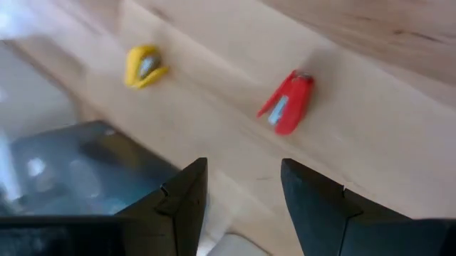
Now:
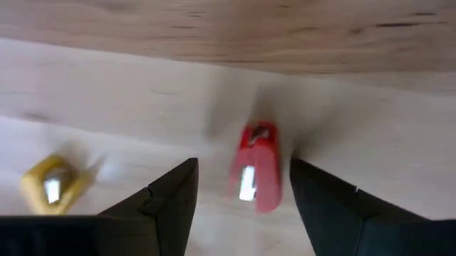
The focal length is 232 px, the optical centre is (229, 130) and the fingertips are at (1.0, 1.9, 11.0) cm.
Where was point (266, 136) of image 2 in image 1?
[305, 80]
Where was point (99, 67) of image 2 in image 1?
out of view
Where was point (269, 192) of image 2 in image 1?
[289, 121]
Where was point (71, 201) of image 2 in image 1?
[151, 80]
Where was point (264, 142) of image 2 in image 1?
[302, 84]
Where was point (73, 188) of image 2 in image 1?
[156, 72]
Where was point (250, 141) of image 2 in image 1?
[294, 80]
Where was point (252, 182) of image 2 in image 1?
[280, 110]
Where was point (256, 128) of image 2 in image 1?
[300, 75]
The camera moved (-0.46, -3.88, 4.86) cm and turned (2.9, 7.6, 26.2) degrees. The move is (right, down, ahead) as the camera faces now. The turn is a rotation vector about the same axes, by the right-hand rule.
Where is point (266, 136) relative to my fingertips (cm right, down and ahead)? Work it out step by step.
In image 1: (305, 80)
Lens distortion: small
Without the rotation = (305, 80) rotated by (-2.9, -7.6, -26.2) degrees = (247, 72)
Parallax in y = 72 - 136 = -64 px
Pixels from centre = 72 - 130 = -58 px
Depth = (focal length * move down - pixels from centre * move ahead) / parallax = (232 * (-3.88) - (-58) * 4.86) / (-64) = (-900.16 - (-281.88)) / (-64) = -618.28 / (-64) = 9.7 cm
Right of the camera = (x - centre x) * depth / focal length = (266 - 229) * 9.7 / 232 = 1.5 cm
Down from the camera = (y - centre y) * depth / focal length = (136 - 130) * 9.7 / 232 = 0.3 cm
Offset = (right, down, depth) - fingertips = (1.5, 0.3, 9.7) - (1.0, 1.9, 11.0) = (0.5, -1.6, -1.3) cm
Between the fingers? no
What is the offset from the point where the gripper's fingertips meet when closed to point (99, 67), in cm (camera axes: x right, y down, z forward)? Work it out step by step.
In image 1: out of view, so can't triangulate
Depth by eye ~ 10.8 cm
Right of the camera = (x - centre x) * depth / focal length = (99 - 229) * 10.8 / 232 = -6.1 cm
Down from the camera = (y - centre y) * depth / focal length = (67 - 130) * 10.8 / 232 = -2.9 cm
Offset = (right, down, depth) - fingertips = (-6.1, -2.9, 10.8) - (1.0, 1.9, 11.0) = (-7.1, -4.8, -0.2) cm
Between the fingers? no
